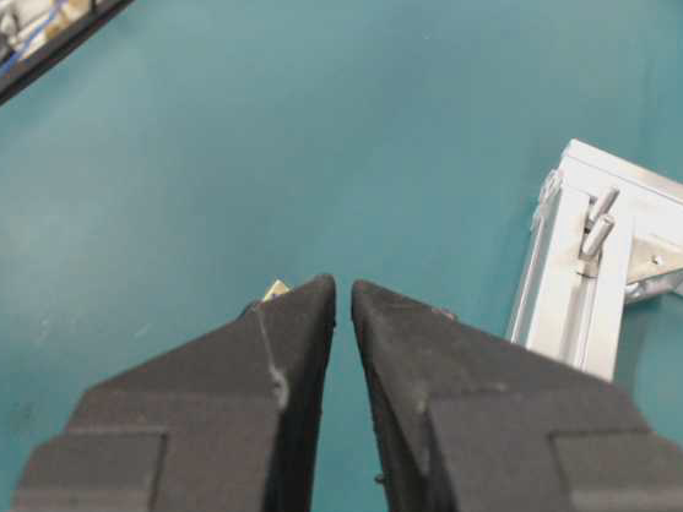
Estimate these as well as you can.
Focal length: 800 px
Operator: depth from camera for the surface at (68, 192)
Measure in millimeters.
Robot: About 277 mm.
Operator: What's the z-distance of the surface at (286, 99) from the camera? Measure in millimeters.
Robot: About 335 mm.
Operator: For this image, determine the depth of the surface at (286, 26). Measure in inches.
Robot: About 14.5 in.
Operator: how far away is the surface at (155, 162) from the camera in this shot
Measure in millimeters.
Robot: About 296 mm.
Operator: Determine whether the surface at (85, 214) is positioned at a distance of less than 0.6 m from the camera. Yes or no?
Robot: Yes.
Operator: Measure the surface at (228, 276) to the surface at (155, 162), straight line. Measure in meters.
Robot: About 0.058 m.
